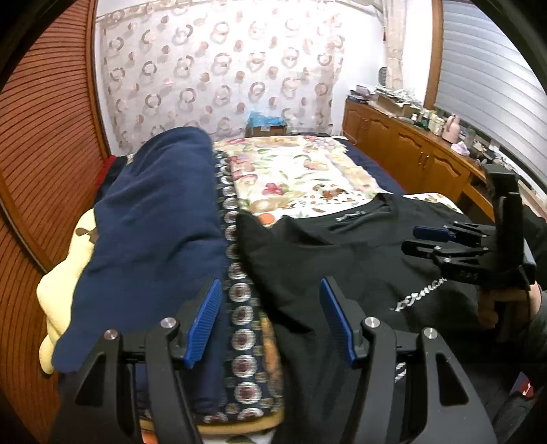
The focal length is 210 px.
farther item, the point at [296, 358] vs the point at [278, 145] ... The point at [278, 145].
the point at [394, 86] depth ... 1.42 m.
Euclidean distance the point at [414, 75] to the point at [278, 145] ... 1.61 m.
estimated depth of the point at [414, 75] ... 1.22 m.
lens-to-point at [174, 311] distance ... 0.12 m.
